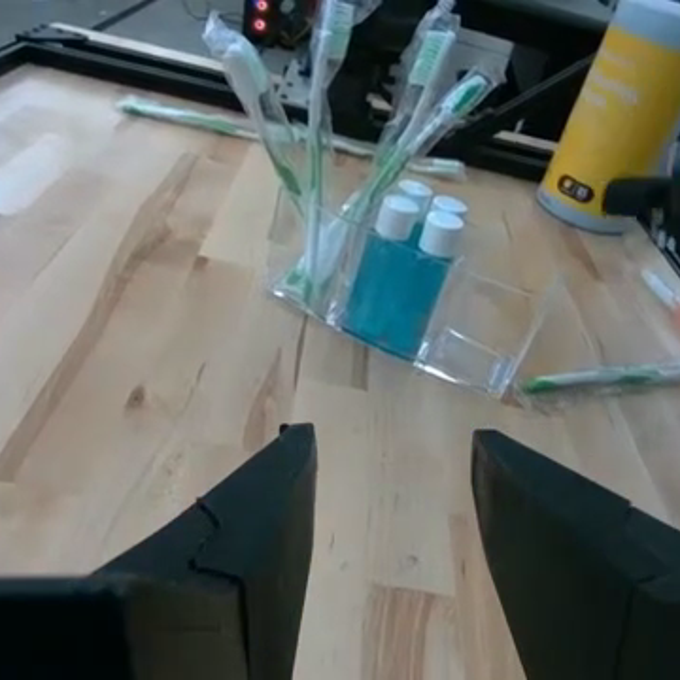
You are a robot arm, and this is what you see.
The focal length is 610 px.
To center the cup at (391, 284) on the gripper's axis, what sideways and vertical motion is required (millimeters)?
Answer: 18 mm right; 30 mm down.
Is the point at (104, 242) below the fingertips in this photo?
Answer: No.
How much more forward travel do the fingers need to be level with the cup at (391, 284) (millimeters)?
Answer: 241 mm.
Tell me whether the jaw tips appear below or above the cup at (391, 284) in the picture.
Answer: Below.
